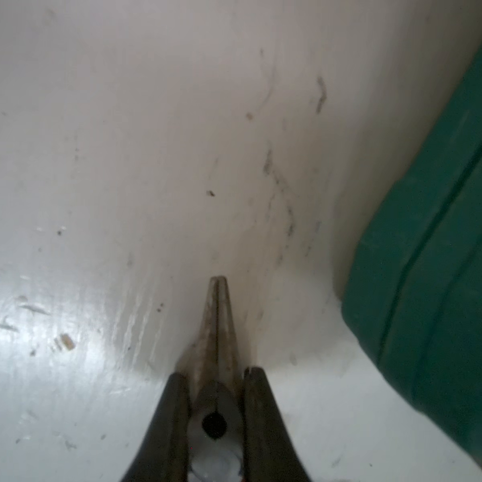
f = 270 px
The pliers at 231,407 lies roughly 2.2 cm from the fingertips.
